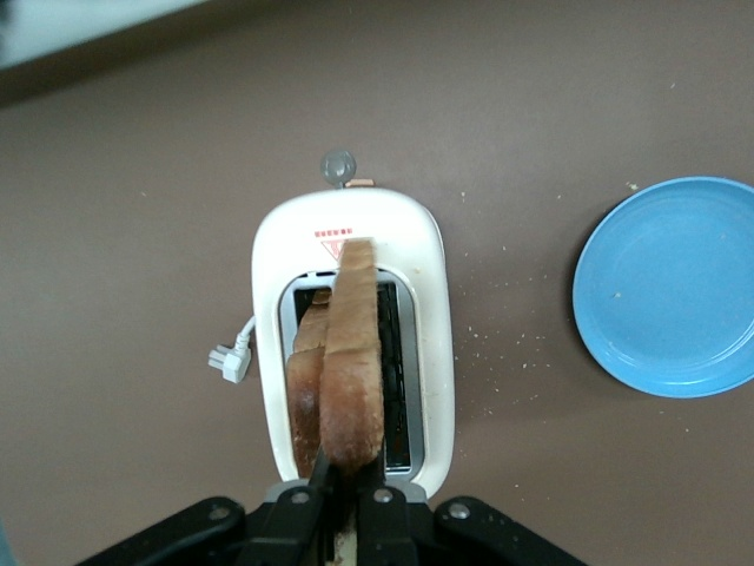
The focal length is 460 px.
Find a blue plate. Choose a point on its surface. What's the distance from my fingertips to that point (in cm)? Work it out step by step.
Where the fingertips would meet: pixel (352, 461), depth ≈ 16.4 cm
Blue plate: pixel (663, 283), depth ≈ 42.0 cm
Forward = object depth - fingertip depth = 42.0 - 16.4 = 25.6 cm
Right of the fingertips ≈ 27.3 cm
Down from the fingertips ≈ -6.7 cm
Distance = √(forward² + right² + down²) = √(25.6² + 27.3² + (-6.7)²) = 38.0 cm
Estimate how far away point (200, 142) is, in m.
0.450
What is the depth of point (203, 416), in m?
0.489
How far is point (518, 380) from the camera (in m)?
0.452
